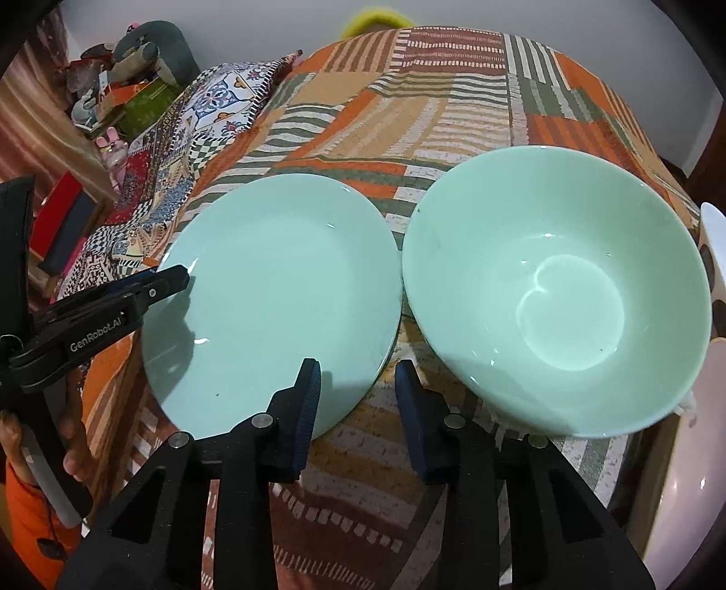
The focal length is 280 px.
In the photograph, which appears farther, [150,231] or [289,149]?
[150,231]

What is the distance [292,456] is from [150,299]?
5.79 inches

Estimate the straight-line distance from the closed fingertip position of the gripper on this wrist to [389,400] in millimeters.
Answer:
18

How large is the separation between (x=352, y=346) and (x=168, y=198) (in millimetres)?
478

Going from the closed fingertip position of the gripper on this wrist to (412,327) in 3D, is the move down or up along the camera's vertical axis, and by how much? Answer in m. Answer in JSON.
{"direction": "up", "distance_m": 0.024}

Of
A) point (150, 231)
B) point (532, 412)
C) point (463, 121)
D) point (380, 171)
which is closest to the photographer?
point (532, 412)

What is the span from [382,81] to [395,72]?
4.7 centimetres

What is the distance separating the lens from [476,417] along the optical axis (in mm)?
110

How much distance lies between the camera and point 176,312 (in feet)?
0.566

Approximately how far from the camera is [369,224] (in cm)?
15.3

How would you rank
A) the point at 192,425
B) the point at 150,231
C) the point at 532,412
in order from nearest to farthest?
the point at 532,412 → the point at 192,425 → the point at 150,231

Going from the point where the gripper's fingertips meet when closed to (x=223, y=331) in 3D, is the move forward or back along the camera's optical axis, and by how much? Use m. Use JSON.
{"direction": "forward", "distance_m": 0.035}

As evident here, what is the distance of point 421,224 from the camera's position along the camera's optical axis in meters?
0.117

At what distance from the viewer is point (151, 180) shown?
0.475 meters

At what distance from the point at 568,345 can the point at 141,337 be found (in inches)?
10.36

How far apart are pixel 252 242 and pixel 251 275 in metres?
0.025

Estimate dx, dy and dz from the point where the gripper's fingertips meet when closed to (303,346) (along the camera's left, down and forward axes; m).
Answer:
(0.029, -0.013, 0.019)

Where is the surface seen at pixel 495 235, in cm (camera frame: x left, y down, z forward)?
(-7.2, -3.4, 12.9)

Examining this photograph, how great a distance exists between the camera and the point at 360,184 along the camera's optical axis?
0.186 m

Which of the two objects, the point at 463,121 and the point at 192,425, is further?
the point at 463,121

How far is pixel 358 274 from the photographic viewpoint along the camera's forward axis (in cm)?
15.1

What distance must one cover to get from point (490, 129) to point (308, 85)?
1.040 feet

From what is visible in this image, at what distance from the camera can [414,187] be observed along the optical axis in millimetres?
174

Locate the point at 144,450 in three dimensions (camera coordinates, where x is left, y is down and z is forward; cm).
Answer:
(15.8, 11.1, 14.3)

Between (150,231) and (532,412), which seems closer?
(532,412)

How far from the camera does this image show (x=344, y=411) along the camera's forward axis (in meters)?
0.123

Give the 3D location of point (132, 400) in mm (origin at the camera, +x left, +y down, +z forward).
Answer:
(176, 77, 159)
